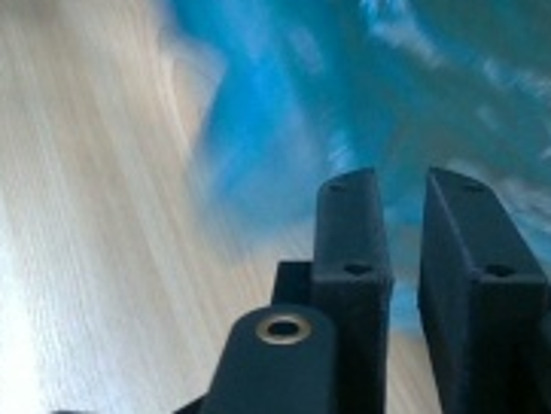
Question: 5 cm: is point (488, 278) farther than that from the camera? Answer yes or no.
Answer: Yes.

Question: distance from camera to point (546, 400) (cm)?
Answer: Maybe 6.9 cm.

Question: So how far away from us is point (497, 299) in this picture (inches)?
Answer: Roughly 3.0 in from the viewpoint.

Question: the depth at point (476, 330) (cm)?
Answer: Roughly 7.7 cm.

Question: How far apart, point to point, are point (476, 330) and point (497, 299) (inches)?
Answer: approx 0.2 in

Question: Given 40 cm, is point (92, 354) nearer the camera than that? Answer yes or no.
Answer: Yes.

